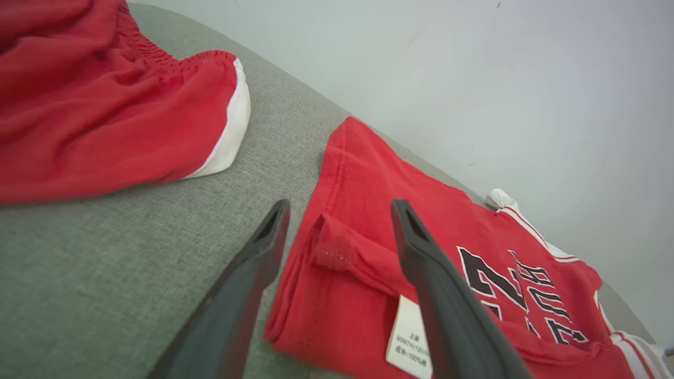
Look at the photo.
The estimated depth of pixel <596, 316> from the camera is 0.244 m.
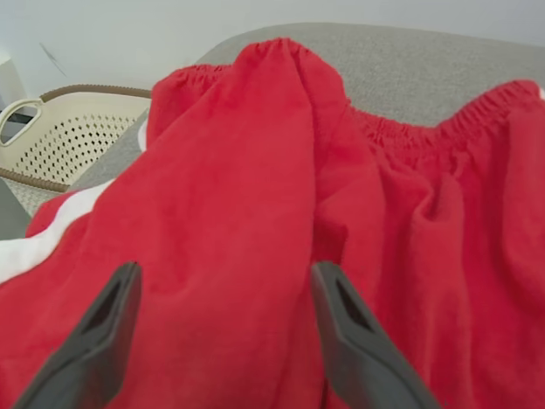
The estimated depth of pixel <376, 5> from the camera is 0.451 m.
